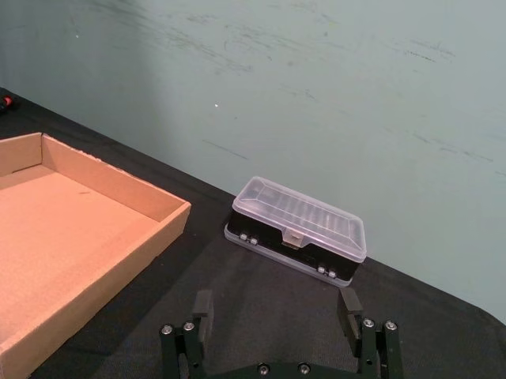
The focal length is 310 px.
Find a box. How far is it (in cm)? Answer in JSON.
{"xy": [304, 233], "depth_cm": 33.3}
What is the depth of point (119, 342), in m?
0.216
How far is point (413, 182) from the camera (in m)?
0.615
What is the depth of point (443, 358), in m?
0.309
